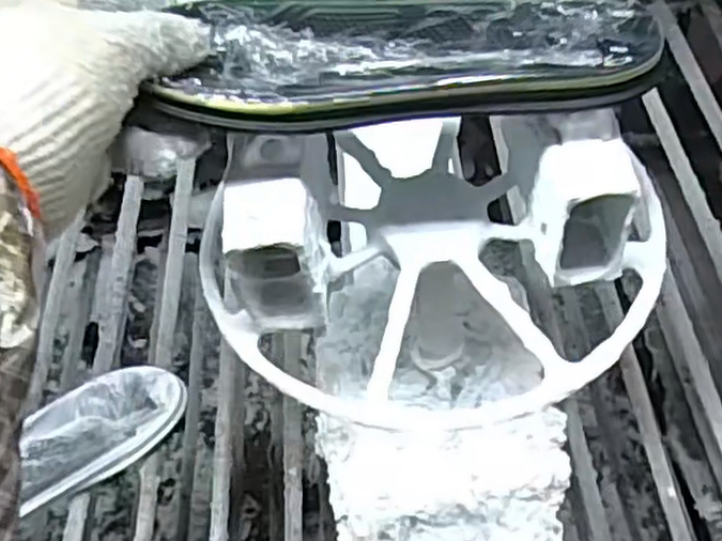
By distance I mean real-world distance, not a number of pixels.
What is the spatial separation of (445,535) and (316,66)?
35.2 centimetres

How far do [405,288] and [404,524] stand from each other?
0.206 metres

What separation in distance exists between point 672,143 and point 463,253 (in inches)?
23.02

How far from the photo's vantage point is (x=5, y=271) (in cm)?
29.4

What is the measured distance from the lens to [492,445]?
0.596 m

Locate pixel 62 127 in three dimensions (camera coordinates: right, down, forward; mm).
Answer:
(-112, -54, 312)

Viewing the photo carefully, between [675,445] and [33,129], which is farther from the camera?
[675,445]

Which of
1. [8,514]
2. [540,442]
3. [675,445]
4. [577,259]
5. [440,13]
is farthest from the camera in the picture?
[675,445]

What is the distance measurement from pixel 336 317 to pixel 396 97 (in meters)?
0.355

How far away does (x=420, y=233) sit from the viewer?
48.1cm

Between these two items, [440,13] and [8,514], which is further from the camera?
[440,13]

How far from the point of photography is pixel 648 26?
399 millimetres

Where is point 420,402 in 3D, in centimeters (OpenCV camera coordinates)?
(4.6, 10.1, 61.7)

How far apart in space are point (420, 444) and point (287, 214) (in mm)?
267

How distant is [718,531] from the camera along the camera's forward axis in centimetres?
99.6

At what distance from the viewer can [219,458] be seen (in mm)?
753

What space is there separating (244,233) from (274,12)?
12.3cm

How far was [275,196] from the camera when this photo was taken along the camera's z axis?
0.415 metres

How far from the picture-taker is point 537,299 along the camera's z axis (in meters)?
0.802

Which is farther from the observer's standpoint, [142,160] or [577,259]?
[577,259]

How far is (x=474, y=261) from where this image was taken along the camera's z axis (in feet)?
1.562

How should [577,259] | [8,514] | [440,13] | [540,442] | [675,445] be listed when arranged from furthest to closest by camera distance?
1. [675,445]
2. [540,442]
3. [577,259]
4. [440,13]
5. [8,514]

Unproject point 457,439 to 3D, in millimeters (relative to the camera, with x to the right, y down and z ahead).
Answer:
(73, 128, 604)
